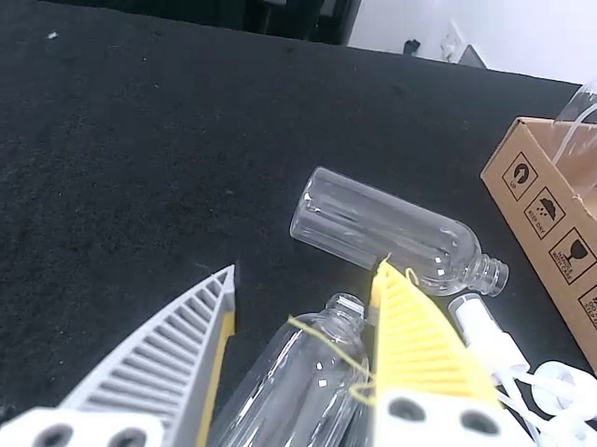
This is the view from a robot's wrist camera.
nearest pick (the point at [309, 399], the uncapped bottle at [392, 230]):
the point at [309, 399]
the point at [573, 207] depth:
9.5 inches
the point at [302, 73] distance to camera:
15.4 inches
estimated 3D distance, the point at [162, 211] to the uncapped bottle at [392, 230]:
5.2 inches
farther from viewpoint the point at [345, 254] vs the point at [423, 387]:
the point at [345, 254]
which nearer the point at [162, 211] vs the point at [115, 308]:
the point at [115, 308]
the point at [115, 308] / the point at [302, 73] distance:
10.8 inches
